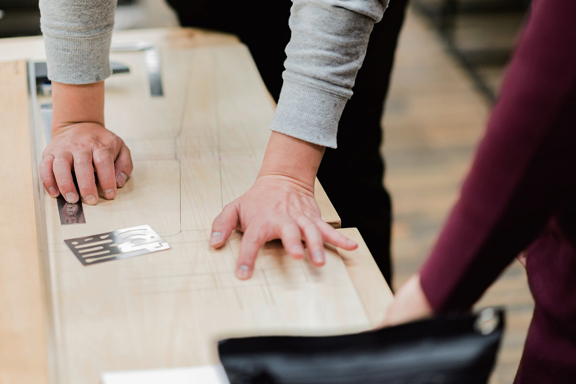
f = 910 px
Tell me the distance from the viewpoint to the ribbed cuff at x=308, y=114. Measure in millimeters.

About 1145 mm

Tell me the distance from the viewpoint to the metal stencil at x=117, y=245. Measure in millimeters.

About 1101 mm

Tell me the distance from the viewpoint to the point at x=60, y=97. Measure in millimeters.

About 1291 mm

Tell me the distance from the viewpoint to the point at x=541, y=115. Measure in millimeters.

About 809 mm

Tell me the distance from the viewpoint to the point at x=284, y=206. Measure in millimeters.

About 1112 mm

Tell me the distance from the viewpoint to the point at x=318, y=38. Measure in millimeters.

About 1111 mm

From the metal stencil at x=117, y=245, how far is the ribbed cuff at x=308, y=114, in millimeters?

About 287 mm

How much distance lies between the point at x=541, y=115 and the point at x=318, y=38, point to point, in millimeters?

About 376 mm

